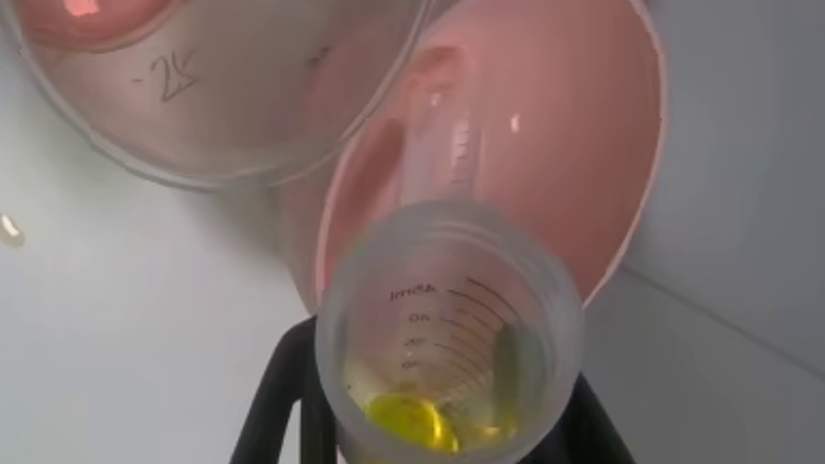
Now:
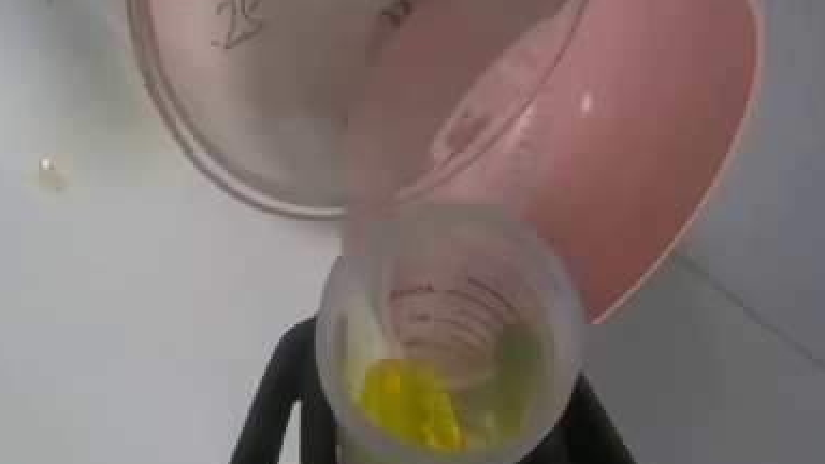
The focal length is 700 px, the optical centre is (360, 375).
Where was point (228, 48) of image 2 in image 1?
[167, 99]
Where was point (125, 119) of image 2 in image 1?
[78, 168]
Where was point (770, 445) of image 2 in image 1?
[777, 456]
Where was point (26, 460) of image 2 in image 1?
out of view
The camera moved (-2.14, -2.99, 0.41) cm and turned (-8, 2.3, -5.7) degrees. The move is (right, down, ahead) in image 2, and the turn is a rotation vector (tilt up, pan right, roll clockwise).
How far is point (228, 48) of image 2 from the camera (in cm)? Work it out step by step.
In image 1: (167, 99)
Lens distortion: small
Without the rotation = (167, 99) rotated by (8, -2.3, 5.7) degrees = (157, -47)
Shift in y = -47 - 48 = -95 px
Pixels from centre = -47 - 375 = -422 px
Depth = (focal length × move down - pixels from centre × move ahead) / shift = (700 × (-2.99) - (-422) × 0.41) / (-95) = (-2093 - (-173.02)) / (-95) = -1919.98 / (-95) = 20.2 cm
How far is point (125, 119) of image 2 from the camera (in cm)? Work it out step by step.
In image 1: (78, 168)
Lens distortion: small
Without the rotation = (78, 168) rotated by (8, -2.3, 5.7) degrees = (56, 21)
Shift in y = 21 - 119 = -98 px
Pixels from centre = 21 - 375 = -354 px
Depth = (focal length × move down - pixels from centre × move ahead) / shift = (700 × (-2.99) - (-354) × 0.41) / (-98) = (-2093 - (-145.14)) / (-98) = -1947.86 / (-98) = 19.9 cm
